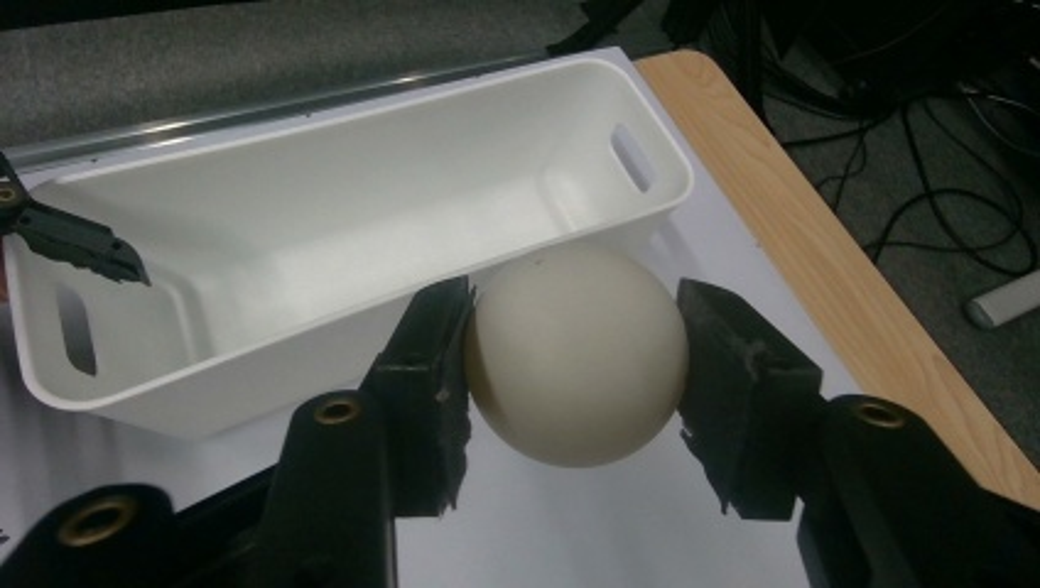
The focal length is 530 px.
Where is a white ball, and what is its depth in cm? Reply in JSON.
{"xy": [575, 336], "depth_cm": 8.2}
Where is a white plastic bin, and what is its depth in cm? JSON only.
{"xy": [290, 226], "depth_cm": 28.9}
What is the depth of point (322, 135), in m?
0.24
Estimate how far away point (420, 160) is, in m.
0.29
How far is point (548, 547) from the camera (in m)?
0.26
